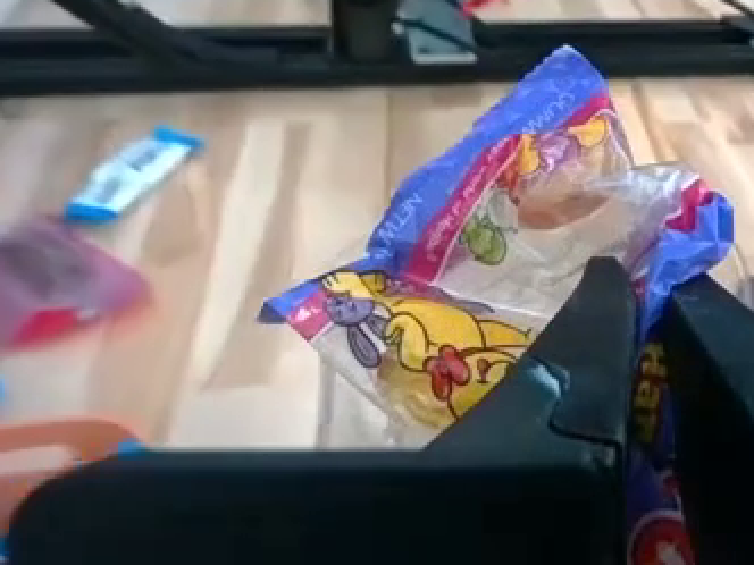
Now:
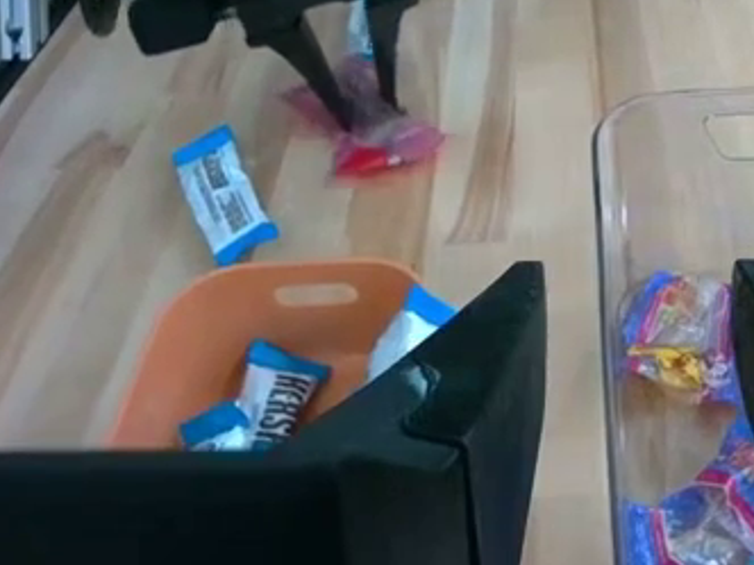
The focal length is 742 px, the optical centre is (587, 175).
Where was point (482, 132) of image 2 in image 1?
[257, 268]
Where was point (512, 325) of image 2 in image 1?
on the gripper
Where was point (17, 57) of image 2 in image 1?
out of view
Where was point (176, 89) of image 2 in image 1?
out of view
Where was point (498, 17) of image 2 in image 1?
[289, 149]
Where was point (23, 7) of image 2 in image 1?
out of view
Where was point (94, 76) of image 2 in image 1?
out of view
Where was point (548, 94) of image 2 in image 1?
[331, 226]
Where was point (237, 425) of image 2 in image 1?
out of view
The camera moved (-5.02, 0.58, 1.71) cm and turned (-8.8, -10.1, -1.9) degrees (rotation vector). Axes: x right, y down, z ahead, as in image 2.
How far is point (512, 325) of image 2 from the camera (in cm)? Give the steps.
In image 1: it moves with the camera, so can't triangulate
Depth by eye ≈ 8.1 cm
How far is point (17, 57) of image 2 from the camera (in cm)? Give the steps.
In image 1: out of view, so can't triangulate
Depth by eye ≈ 48.3 cm
